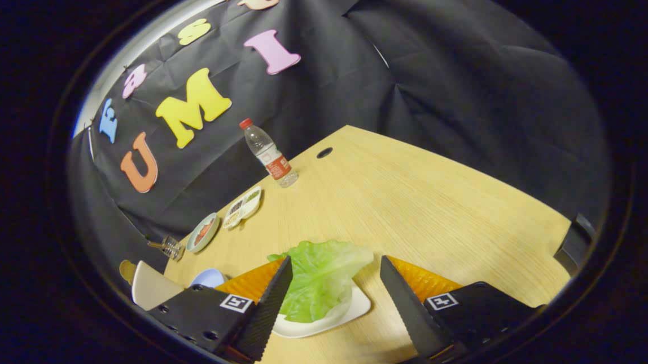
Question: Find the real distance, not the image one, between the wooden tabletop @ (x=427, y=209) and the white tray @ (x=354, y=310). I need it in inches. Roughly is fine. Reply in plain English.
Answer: Best guess: 7 inches.

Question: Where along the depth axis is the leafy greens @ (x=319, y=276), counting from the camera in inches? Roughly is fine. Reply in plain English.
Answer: Close to 7 inches.

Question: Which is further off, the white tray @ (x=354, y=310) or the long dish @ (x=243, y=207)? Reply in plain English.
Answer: It would be the long dish.

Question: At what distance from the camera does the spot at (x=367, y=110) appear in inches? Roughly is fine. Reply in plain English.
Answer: Roughly 32 inches from the viewpoint.

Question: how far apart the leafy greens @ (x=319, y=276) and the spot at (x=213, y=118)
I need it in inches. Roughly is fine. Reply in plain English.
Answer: Close to 33 inches.

